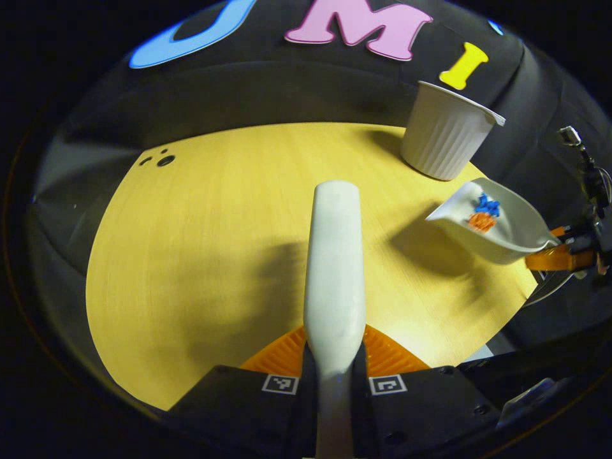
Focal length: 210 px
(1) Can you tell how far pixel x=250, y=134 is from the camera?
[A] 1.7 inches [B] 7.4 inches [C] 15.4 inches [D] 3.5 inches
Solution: [C]
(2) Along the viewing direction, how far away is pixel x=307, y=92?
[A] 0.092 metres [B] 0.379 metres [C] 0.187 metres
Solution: [B]
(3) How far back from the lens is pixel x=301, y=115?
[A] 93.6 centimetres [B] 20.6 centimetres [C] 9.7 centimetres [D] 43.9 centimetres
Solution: [D]
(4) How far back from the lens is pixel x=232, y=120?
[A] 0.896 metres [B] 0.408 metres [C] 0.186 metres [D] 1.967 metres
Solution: [B]
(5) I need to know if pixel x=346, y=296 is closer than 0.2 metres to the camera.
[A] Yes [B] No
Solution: [A]
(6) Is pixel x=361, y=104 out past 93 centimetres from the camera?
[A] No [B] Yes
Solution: [A]
